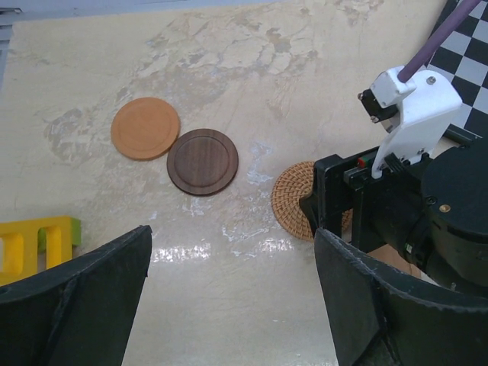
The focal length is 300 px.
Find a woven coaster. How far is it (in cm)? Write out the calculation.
Location: (293, 183)
Edges: (292, 165), (292, 234)
Span in the image = 234 - 165 = 69 px
Real span ≈ 8.4 cm
Distance = focal length · real span / span in the image = 300 · 8.4 / 69 = 36.5 cm
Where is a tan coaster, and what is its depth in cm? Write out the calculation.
Location: (145, 131)
Edges: (111, 128), (179, 128)
Span in the image = 179 - 111 = 68 px
Real span ≈ 8.9 cm
Distance = focal length · real span / span in the image = 300 · 8.9 / 68 = 39.3 cm
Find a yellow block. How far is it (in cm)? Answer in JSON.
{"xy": [63, 232], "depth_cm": 31.6}
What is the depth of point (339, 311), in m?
0.108
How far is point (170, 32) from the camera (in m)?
0.440
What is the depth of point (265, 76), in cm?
41.6
